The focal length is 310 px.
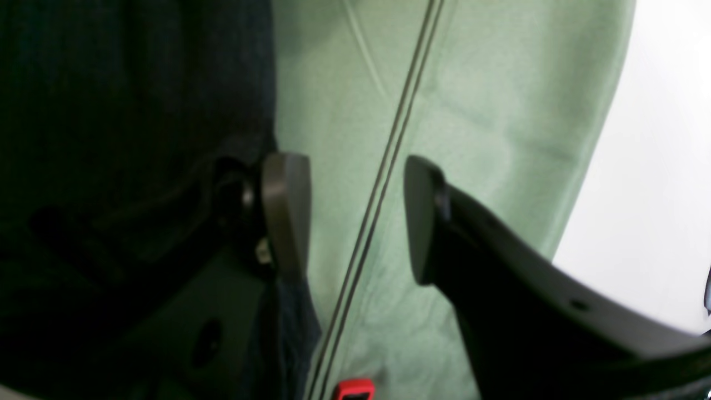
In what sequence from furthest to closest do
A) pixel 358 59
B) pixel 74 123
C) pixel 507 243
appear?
pixel 358 59 → pixel 74 123 → pixel 507 243

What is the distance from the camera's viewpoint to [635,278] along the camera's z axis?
14.56 inches

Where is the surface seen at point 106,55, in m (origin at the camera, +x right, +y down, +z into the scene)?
(-0.107, -0.062, 0.130)

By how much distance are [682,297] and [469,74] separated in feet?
1.784

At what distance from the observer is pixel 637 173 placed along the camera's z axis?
0.311 m

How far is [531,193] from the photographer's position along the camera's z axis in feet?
0.805

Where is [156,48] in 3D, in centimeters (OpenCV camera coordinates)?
(-8.9, -6.8, 13.5)

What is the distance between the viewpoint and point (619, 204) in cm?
31.2

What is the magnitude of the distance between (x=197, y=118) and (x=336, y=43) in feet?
0.272

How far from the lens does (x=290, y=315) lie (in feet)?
0.619

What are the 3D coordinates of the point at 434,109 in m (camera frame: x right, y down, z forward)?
(0.051, -0.060, 0.198)

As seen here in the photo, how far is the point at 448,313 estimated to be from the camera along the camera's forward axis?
0.809ft

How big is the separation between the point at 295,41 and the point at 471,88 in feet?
0.391

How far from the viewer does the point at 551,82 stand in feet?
0.748

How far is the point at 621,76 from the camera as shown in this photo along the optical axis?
0.257 metres

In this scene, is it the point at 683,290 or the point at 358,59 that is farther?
the point at 683,290

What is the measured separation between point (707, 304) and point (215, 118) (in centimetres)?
79.2

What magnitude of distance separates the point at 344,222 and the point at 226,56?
11.0 centimetres

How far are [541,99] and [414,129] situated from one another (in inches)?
4.38

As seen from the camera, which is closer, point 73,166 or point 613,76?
point 73,166

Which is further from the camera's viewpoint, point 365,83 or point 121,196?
point 365,83

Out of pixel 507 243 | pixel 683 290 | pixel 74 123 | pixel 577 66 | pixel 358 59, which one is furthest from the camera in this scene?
pixel 683 290

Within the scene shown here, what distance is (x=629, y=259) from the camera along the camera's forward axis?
0.351 metres
